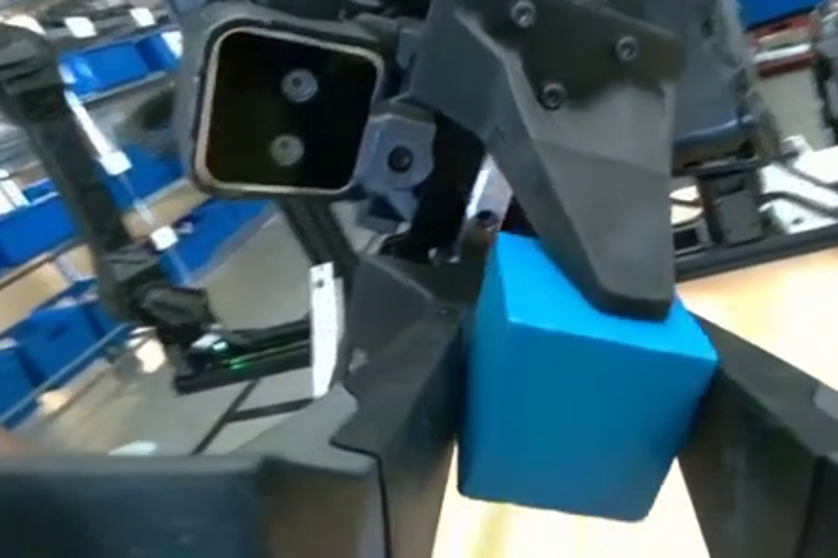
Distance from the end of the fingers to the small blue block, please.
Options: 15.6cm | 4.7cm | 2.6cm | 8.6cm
2.6cm
